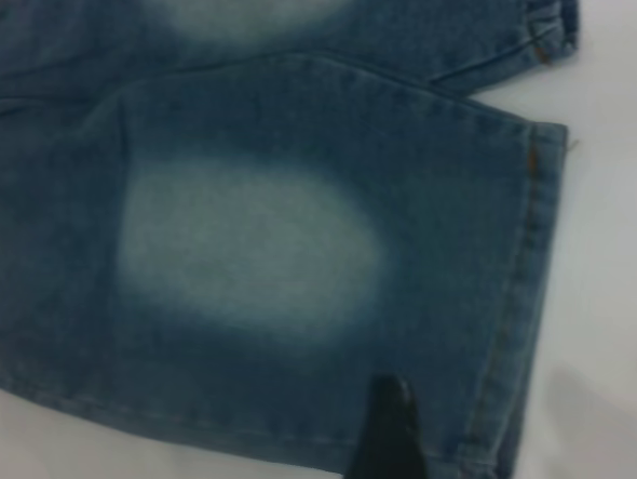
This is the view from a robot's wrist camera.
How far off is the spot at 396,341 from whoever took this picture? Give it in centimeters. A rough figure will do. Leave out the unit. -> 34
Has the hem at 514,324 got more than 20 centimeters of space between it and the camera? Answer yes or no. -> yes
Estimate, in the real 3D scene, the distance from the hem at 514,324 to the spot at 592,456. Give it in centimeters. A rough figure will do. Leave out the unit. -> 7
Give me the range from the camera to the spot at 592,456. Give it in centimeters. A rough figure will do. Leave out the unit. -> 30
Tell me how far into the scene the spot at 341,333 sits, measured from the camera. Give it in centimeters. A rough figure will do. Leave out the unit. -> 35
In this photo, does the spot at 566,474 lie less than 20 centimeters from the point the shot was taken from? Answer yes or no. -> no
